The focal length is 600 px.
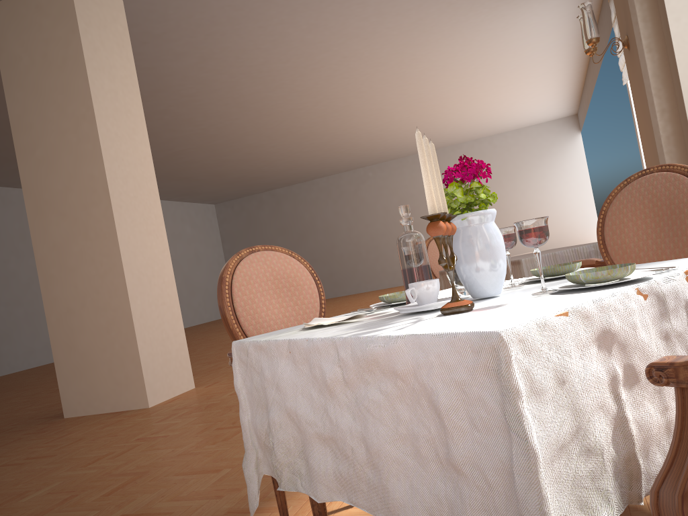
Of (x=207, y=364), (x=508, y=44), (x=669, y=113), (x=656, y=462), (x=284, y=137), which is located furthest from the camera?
(x=284, y=137)

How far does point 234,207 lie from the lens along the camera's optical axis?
2096 centimetres

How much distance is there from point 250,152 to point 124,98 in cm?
904

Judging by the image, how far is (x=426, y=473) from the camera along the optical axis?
90 cm

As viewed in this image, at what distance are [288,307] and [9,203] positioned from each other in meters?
13.3

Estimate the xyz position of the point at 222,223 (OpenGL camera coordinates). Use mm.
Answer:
(-4329, 1486, -21151)

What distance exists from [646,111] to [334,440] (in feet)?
12.1

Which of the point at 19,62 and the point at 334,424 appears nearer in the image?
the point at 334,424

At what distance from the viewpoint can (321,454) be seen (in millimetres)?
1112

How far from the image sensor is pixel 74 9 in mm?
4854

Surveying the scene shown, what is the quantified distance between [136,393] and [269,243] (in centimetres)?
1585

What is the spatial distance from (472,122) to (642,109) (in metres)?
12.0

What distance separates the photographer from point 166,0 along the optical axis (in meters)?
6.39

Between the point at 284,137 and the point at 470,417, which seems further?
the point at 284,137

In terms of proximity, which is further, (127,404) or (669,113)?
(127,404)

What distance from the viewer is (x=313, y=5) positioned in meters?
7.15

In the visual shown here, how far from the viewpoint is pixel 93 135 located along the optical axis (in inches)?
191

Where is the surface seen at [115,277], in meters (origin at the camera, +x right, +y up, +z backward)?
(-1.87, -0.10, -4.86)

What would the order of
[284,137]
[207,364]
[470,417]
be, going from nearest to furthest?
[470,417] → [207,364] → [284,137]

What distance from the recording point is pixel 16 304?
12.8 metres

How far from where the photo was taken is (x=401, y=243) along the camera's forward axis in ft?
4.19

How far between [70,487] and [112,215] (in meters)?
2.49

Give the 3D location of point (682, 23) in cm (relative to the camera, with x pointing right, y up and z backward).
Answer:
(199, 141, -349)
